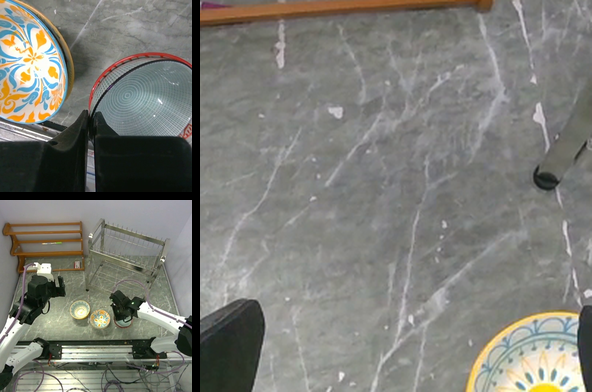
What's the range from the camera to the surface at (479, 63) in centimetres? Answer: around 53.2 centimeters
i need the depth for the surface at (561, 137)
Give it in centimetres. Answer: around 42.2 centimeters
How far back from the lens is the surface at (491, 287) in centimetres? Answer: around 45.1 centimeters
